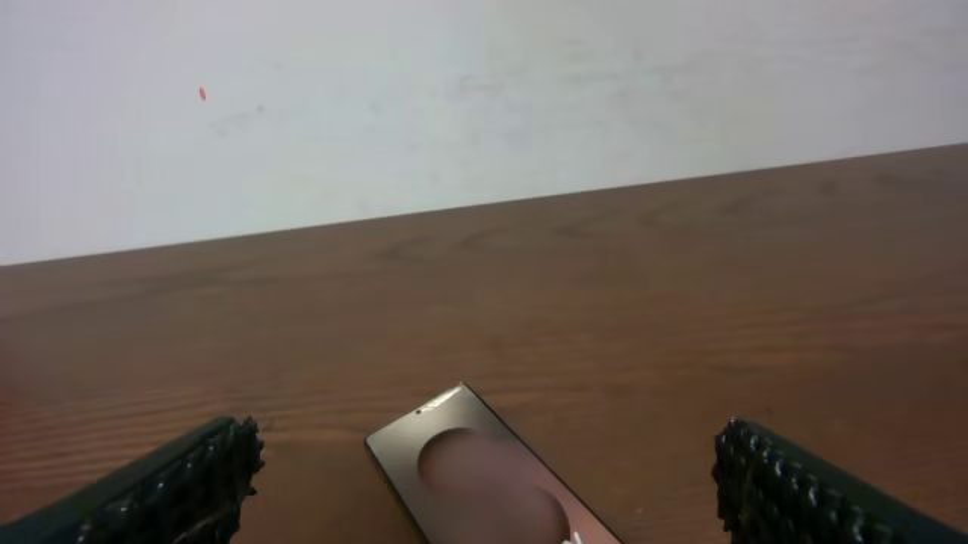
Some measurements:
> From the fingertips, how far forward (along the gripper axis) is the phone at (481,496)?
11.6 centimetres
